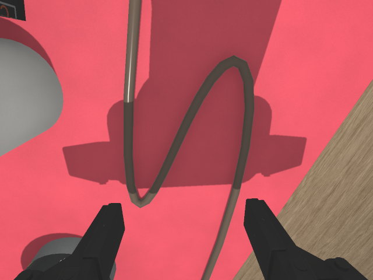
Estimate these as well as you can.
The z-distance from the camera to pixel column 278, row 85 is 13.0 centimeters.
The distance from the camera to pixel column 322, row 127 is 14.2 centimeters.
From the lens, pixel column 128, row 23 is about 10.9 centimeters away.
